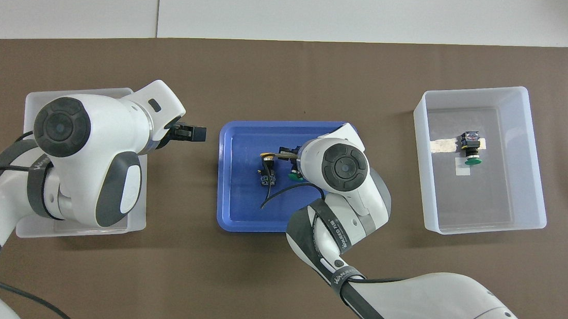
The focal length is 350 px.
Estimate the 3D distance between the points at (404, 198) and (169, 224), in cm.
58.0
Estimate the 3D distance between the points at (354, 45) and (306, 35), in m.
0.128
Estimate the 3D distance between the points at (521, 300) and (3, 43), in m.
1.469
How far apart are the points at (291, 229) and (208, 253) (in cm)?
36.0
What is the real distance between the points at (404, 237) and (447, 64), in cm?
46.7
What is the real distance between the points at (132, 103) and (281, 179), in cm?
41.8
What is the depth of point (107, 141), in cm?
44.4
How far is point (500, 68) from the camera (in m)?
0.927
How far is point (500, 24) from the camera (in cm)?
94.4
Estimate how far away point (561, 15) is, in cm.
94.7
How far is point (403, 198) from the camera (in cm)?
88.0
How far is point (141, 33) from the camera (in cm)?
93.2
